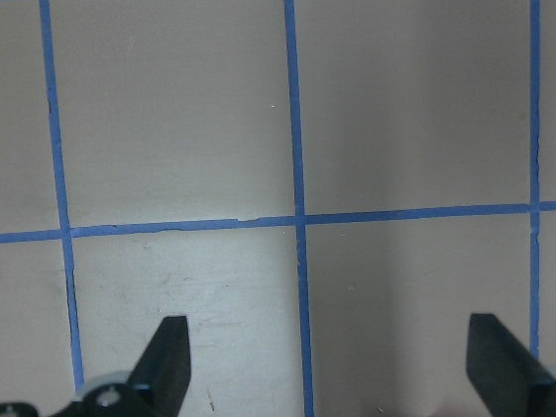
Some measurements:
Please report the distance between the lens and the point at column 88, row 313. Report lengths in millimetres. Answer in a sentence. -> I'd say 471 mm.
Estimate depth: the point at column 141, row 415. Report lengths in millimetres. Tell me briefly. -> 91 mm from the camera.
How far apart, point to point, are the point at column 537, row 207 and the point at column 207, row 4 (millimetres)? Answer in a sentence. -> It's about 386 mm.
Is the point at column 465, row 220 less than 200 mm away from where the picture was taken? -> no
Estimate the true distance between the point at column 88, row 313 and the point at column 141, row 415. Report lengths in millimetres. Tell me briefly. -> ~421 mm
